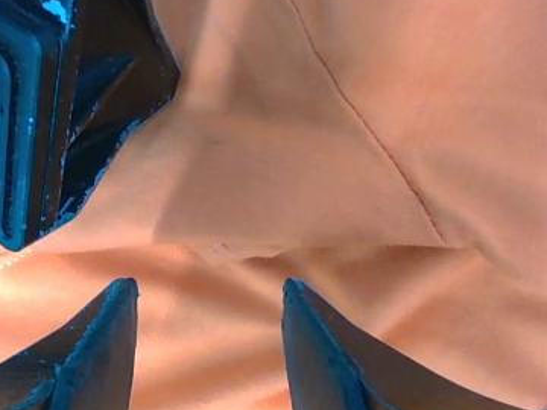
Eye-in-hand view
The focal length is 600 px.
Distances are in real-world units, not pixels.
The distance from pixel (28, 140) to pixel (445, 321) is 12.1 cm.
The distance from pixel (49, 400) to pixel (218, 348) is 12.1 cm.
The distance from pixel (234, 105) to pixel (444, 266) is 7.7 cm.
The z-distance from the camera to pixel (234, 105) is 18.5 cm.
